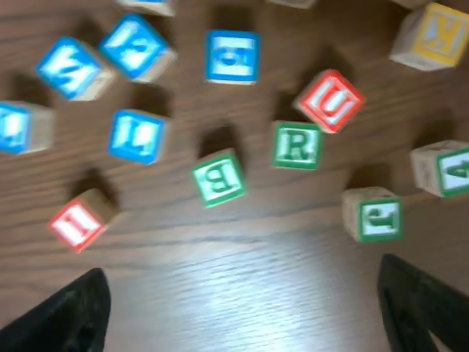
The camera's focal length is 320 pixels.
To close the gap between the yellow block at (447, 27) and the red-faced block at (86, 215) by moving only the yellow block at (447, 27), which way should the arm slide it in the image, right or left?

Left.

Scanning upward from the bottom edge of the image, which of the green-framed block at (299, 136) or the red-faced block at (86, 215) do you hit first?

The red-faced block.

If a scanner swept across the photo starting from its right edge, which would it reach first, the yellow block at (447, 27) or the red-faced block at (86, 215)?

The yellow block.

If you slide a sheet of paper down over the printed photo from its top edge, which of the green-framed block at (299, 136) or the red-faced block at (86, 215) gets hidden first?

The green-framed block.

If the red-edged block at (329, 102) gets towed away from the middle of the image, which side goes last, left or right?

Left.

